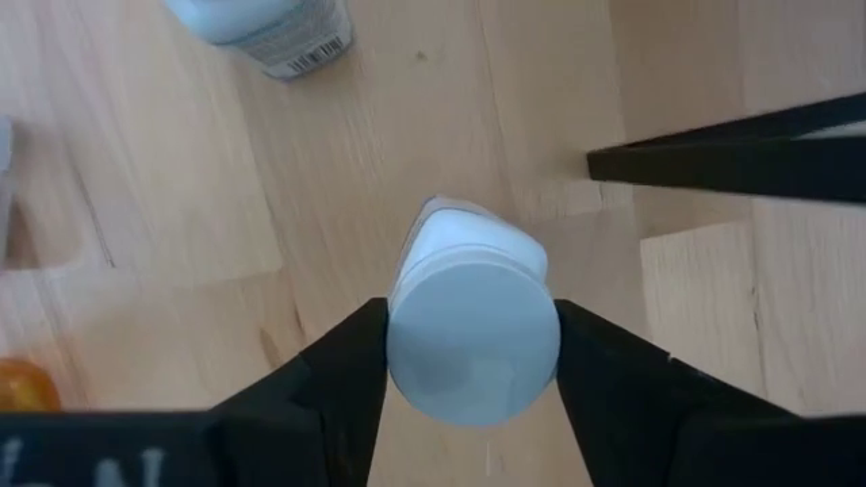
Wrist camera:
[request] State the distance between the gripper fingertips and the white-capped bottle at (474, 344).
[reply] 1.6 centimetres
